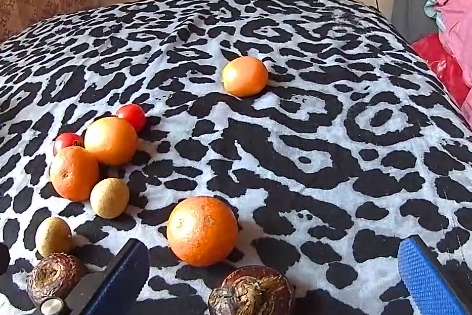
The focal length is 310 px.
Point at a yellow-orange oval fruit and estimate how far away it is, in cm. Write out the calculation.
Position in the image: (246, 73)
Endpoints: (222, 78), (267, 74)
Span in pixels = sqrt((267 - 222)^2 + (78 - 74)^2) = 45 px
True span ≈ 4.1 cm
Depth = focal length * true span / span in pixels = 310 * 4.1 / 45 = 28.2 cm
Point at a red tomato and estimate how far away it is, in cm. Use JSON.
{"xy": [134, 115], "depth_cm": 23.8}
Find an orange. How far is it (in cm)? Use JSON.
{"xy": [201, 227], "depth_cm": 15.1}
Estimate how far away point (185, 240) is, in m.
0.151
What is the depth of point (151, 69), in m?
0.312
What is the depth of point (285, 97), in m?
0.281
